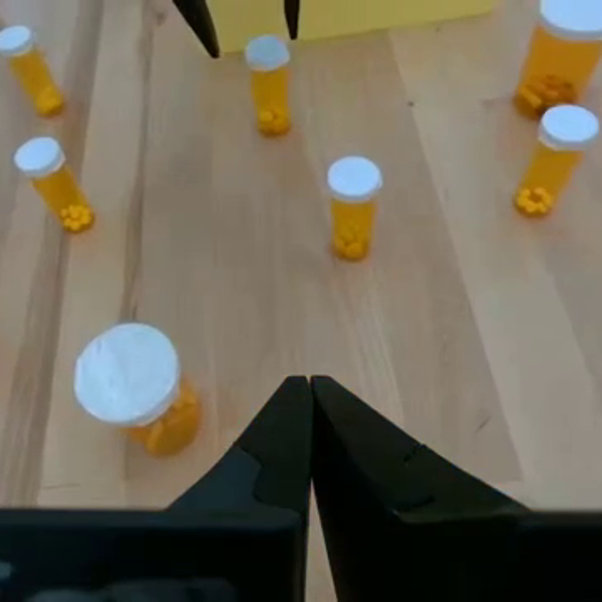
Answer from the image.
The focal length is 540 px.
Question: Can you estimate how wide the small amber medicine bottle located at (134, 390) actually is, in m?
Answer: Approximately 0.039 metres.

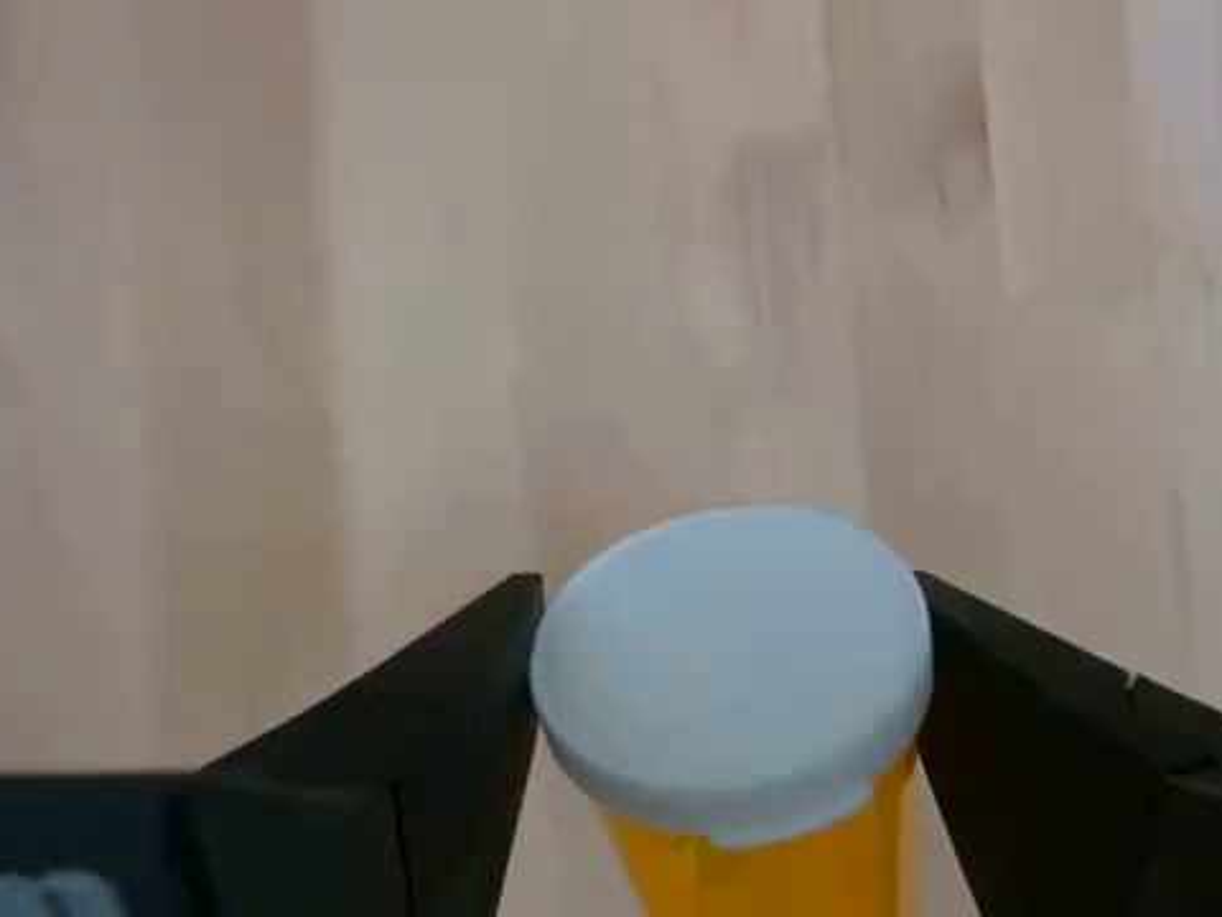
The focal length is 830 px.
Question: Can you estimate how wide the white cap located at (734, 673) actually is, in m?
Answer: Approximately 0.041 metres.

